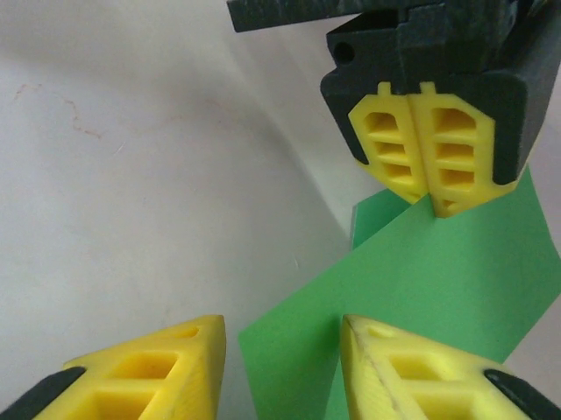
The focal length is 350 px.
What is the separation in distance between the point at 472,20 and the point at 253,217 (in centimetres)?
10.5

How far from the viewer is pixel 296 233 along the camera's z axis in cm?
15.4

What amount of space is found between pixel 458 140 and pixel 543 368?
0.505ft

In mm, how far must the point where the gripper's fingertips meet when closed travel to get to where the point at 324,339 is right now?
11

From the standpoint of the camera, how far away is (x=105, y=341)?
0.11 m

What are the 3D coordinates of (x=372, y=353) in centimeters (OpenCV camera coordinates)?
(1.9, 2.9, 7.0)

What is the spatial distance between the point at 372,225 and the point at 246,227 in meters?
0.06

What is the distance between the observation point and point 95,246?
0.404 ft

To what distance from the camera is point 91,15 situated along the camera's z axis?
16.4 cm

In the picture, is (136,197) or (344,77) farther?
(136,197)

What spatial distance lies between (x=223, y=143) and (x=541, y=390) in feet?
0.63

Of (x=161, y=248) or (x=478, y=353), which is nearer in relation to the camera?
(x=161, y=248)

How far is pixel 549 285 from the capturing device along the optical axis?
0.19m

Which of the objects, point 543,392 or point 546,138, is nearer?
point 543,392

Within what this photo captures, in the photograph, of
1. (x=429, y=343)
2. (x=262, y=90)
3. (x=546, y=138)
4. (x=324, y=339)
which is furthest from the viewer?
(x=546, y=138)

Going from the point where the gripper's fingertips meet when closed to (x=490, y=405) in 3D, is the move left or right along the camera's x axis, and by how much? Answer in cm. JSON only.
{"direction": "right", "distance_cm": 3.2}

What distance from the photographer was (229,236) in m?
0.14

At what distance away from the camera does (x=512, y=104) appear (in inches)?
2.85

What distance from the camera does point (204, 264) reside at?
0.440 ft

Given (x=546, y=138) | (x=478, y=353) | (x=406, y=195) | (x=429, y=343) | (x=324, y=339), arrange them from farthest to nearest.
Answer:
(x=546, y=138) > (x=478, y=353) > (x=406, y=195) > (x=324, y=339) > (x=429, y=343)

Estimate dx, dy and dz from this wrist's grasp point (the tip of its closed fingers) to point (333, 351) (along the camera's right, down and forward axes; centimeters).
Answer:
(1.4, 0.7, 0.4)

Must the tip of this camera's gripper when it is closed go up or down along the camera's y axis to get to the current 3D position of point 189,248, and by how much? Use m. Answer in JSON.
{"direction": "up", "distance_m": 0.018}

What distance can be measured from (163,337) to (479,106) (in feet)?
0.29

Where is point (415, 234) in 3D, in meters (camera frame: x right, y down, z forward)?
(0.049, 0.009, 0.122)

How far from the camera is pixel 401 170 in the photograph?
0.386 feet

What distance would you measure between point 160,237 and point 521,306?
0.18 m

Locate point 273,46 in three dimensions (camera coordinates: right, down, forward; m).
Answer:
(-0.003, -0.095, 0.199)
